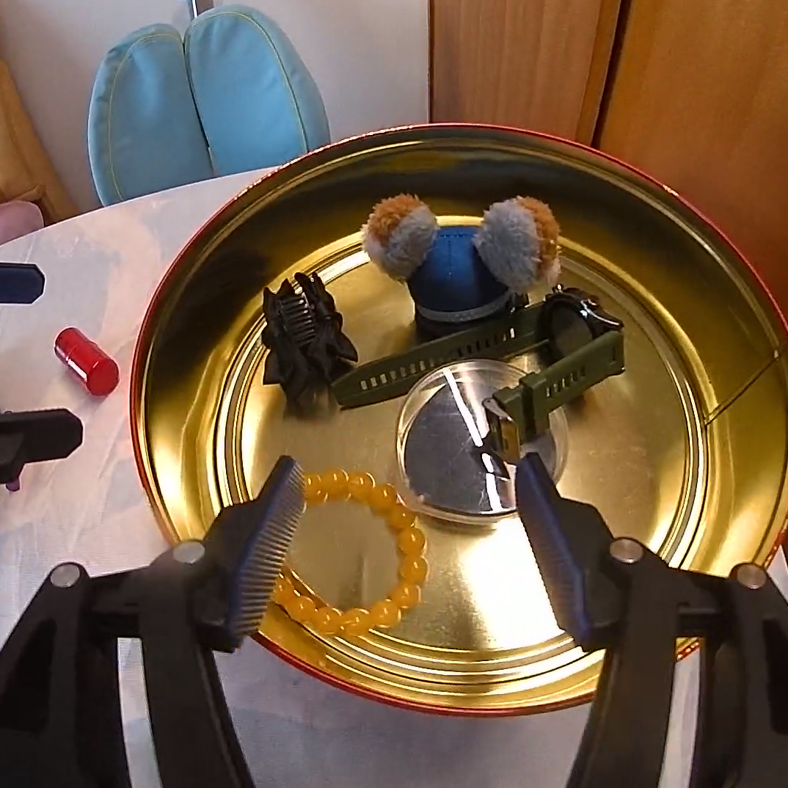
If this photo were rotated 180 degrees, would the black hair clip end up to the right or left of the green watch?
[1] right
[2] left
[1] right
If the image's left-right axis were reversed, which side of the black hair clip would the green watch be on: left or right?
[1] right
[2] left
[2] left
